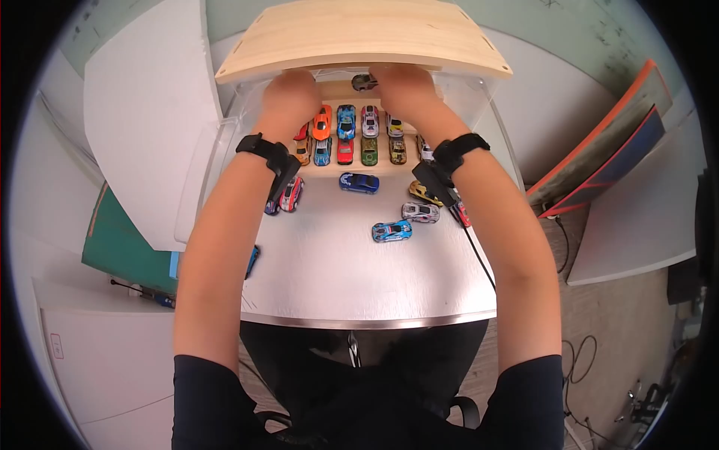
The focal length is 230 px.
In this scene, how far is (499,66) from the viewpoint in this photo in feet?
0.56

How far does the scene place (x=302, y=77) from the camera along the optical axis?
0.907ft

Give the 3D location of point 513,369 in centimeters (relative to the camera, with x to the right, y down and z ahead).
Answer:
(15.0, 14.0, 15.6)

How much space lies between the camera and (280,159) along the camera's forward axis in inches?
10.23

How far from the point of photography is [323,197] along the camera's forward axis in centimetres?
40.0

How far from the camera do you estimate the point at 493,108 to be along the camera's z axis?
1.510 ft

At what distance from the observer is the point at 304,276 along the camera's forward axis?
40.1cm

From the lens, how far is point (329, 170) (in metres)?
0.40

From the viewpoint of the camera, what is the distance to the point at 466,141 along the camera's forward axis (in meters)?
0.22

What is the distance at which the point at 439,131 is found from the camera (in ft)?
0.77
